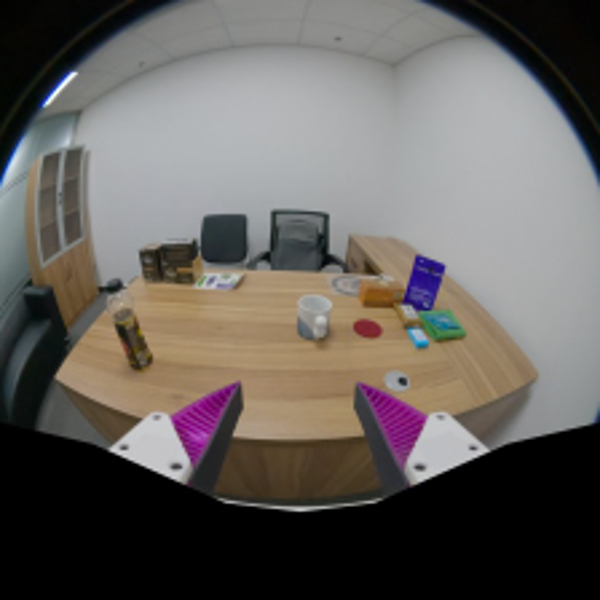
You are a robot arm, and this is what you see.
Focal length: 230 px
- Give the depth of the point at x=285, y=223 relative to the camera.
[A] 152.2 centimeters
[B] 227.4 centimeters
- A
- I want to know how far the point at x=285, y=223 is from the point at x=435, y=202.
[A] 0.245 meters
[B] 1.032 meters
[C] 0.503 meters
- B
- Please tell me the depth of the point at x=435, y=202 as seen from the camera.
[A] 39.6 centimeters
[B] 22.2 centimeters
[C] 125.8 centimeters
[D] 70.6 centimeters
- C
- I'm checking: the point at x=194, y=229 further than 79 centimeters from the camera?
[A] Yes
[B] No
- A
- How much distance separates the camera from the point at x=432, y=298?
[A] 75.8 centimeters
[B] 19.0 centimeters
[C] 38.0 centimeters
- A
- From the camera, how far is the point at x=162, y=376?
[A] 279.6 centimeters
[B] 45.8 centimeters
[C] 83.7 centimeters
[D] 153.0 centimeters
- B
